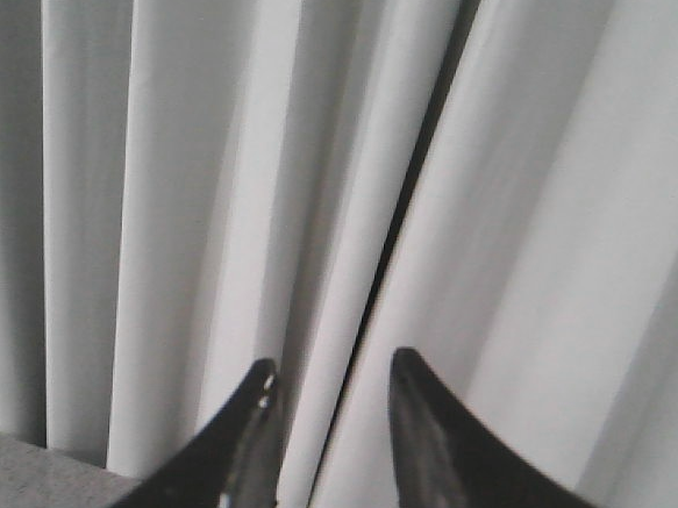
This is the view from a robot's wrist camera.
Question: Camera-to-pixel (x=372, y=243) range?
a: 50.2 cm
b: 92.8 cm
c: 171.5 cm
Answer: a

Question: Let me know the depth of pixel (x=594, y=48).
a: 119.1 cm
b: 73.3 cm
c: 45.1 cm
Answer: c

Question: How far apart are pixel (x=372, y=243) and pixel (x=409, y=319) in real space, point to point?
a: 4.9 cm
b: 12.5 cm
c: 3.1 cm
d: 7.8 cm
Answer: d

